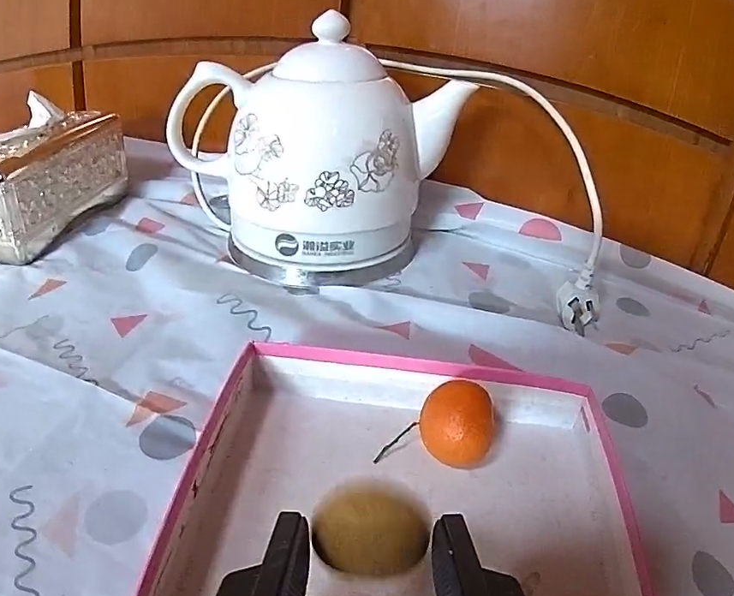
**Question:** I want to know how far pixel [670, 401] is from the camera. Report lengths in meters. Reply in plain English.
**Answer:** Looks like 0.291 m.

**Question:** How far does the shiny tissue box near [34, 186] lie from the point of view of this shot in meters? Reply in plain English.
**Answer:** 0.388 m from the camera.

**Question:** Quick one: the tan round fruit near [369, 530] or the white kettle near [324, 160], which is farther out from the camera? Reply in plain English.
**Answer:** The white kettle sits farther back.

